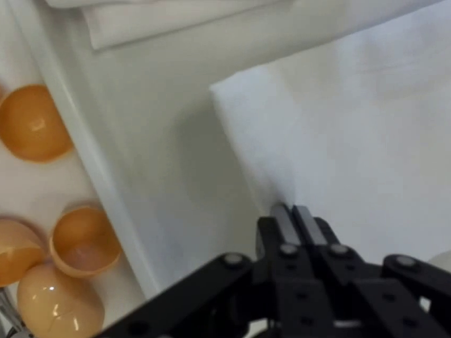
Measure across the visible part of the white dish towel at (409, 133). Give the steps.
Actual span ≈ 14.3 cm
Opposite edges: (377, 26), (444, 251)
Span in the image = sqrt((444 - 377)^2 + (251 - 26)^2) = 235 px
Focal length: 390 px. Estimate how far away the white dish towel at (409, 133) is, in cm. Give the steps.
Depth = focal length * actual span / span in the image = 390 * 14.3 / 235 = 23.7 cm
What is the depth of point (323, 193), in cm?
22.8
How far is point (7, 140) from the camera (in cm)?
21.8
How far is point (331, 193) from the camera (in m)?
0.23
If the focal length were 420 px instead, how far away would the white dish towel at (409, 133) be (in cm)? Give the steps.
Depth = focal length * actual span / span in the image = 420 * 14.3 / 235 = 25.6 cm
